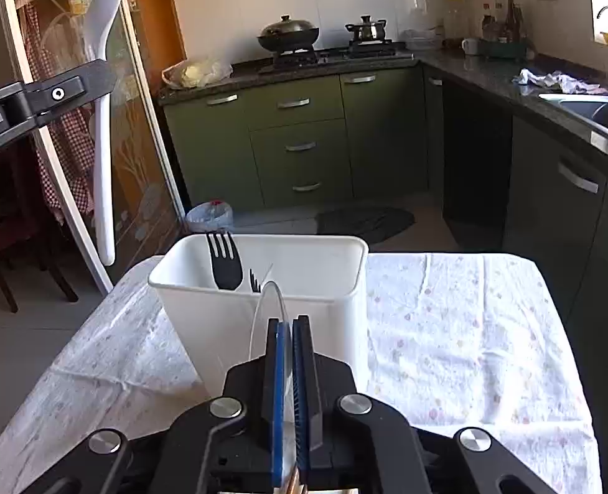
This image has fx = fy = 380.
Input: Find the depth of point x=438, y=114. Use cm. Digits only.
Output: 154
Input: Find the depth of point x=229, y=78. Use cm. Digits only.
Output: 178
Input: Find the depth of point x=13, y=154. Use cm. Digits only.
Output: 130
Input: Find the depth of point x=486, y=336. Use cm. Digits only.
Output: 36
